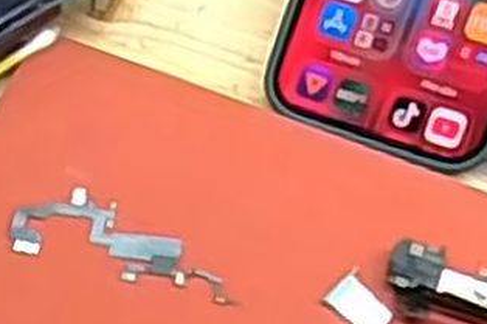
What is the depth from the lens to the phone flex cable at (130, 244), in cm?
33.2
